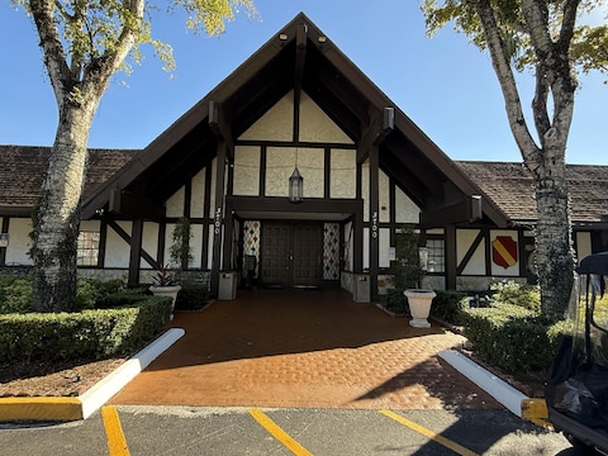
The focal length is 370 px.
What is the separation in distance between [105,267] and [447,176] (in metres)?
10.3

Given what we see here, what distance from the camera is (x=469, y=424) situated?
11.6 feet

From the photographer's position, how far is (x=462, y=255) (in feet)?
40.3

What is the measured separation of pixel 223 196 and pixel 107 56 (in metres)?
4.83

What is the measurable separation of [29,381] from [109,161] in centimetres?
1177

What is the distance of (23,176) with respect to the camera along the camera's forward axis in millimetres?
12599

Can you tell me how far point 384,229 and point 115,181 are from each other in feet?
25.6

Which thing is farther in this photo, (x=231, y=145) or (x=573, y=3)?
(x=231, y=145)

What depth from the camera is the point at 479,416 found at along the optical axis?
12.3 ft

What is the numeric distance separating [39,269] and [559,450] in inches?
251

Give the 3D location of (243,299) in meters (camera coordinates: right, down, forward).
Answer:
(-1.70, 2.02, 10.55)

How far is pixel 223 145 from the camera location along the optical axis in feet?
34.2

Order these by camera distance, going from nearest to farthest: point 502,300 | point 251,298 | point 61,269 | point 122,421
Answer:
point 122,421 → point 61,269 → point 502,300 → point 251,298

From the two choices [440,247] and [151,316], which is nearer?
[151,316]

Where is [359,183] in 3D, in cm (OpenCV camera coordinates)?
(177, -145, 1205)

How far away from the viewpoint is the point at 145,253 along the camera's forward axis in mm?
11615

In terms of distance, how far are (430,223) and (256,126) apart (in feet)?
20.8

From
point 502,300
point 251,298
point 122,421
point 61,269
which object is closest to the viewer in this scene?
point 122,421

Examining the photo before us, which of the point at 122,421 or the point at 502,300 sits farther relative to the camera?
the point at 502,300

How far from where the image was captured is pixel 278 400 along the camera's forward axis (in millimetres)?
3980

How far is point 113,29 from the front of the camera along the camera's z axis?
5.89 m

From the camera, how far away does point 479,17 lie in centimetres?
636

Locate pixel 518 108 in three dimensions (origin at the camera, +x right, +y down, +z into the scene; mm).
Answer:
(3387, -1891, 5940)
